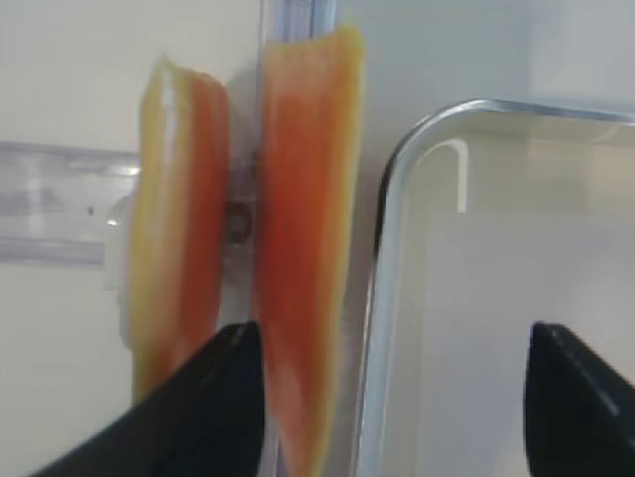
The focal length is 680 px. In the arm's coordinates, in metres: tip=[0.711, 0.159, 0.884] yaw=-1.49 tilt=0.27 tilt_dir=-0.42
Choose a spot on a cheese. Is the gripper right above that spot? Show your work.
Cheese: at (309, 239)
Going straight down, the gripper lands at: (352, 241)
Error right in the picture: about -0.015 m
Error up in the picture: about 0.019 m
Picture right, in the arm's axes = (cos(yaw), sin(yaw)) = (cos(-1.49), sin(-1.49)) = (0.081, -0.997)
Picture up, in the arm's axes = (-sin(yaw), cos(yaw)) = (0.997, 0.081)
Move = error right * picture right + error up * picture up = -0.015 * (0.081, -0.997) + 0.019 * (0.997, 0.081) = (0.018, 0.016) m
New position = tip + move = (0.711, 0.159) + (0.018, 0.016) = (0.729, 0.175) m
Length of the move = sqrt(0.018^2 + 0.016^2) = 0.024 m
Lined up (within 0.02 m)? 0.024 >= 0.02, so no
